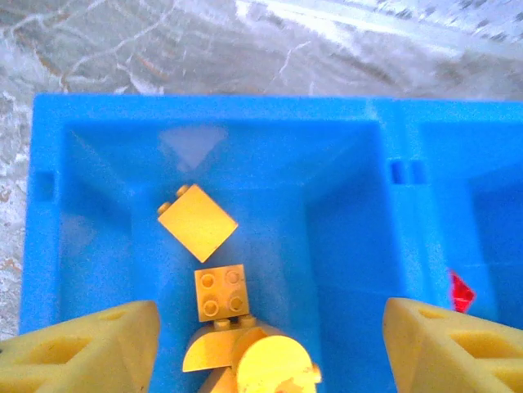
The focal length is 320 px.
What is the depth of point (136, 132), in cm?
13.7
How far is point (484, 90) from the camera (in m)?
0.311
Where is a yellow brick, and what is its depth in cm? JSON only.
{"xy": [194, 220], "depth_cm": 19.8}
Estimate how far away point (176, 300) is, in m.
0.215
